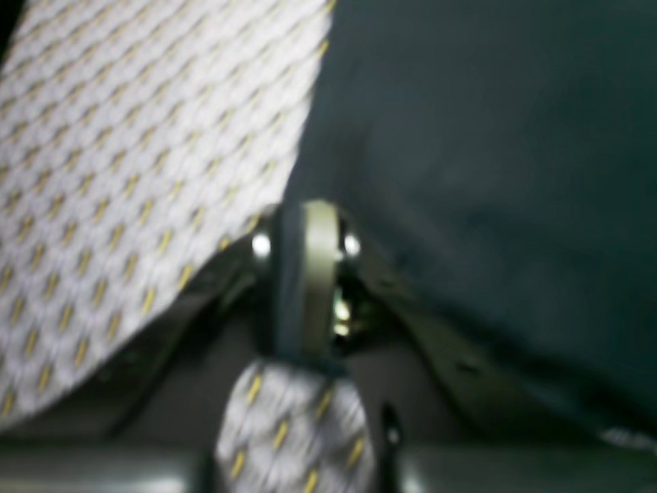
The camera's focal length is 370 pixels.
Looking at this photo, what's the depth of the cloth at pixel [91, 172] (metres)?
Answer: 0.258 meters
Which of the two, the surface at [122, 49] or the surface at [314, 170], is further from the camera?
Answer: The surface at [122, 49]
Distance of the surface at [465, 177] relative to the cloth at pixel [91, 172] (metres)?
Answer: 0.255 meters
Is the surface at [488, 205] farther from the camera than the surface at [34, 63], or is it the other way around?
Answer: The surface at [34, 63]
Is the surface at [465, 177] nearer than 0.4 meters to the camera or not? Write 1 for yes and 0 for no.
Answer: 1
